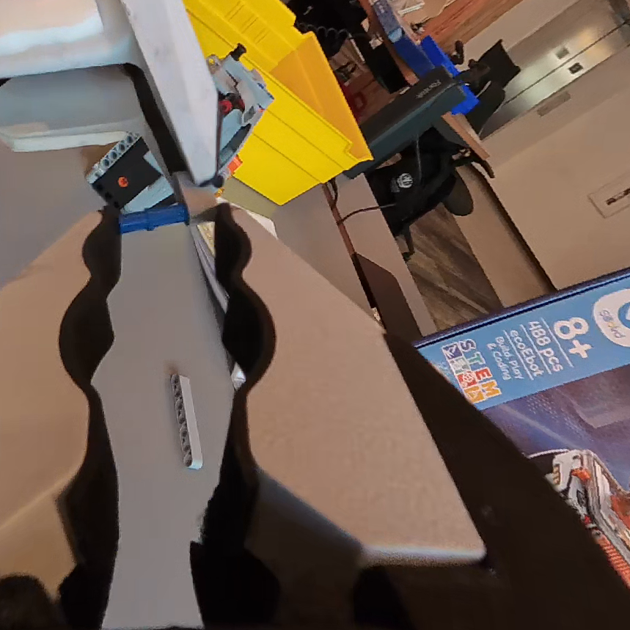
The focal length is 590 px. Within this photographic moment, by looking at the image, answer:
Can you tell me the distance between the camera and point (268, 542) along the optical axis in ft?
0.246

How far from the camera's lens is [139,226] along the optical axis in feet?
0.465

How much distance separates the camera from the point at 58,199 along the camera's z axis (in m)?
0.332

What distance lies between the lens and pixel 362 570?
0.224 feet

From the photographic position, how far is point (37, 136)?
160mm

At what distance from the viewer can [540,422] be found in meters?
0.471

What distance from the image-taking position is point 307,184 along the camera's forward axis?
583mm
